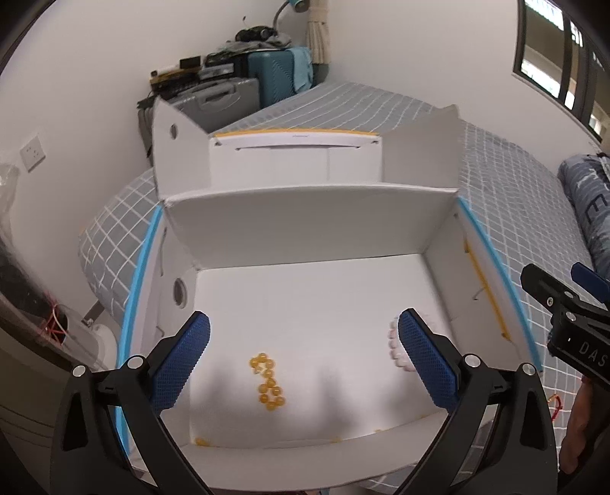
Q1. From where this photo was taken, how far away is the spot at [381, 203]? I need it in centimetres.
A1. 24.2 centimetres from the camera.

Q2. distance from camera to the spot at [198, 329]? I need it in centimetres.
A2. Roughly 9.6 centimetres from the viewpoint.

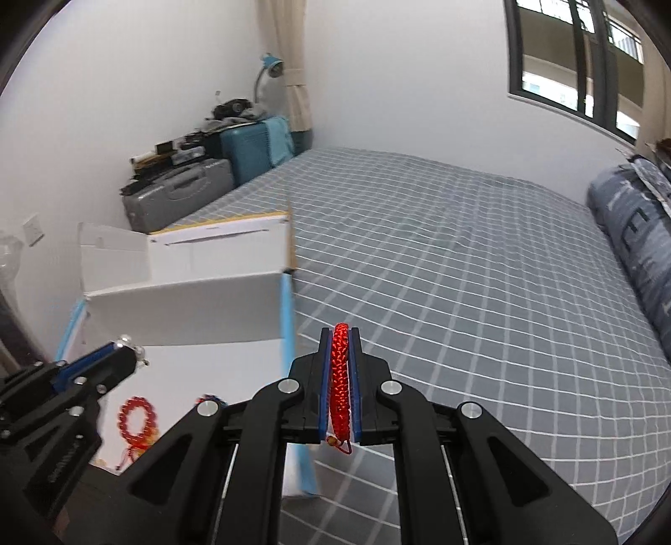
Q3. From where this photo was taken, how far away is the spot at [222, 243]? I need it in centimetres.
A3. 49.4 centimetres from the camera.

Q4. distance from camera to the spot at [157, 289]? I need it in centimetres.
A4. Roughly 26.9 centimetres from the viewpoint.

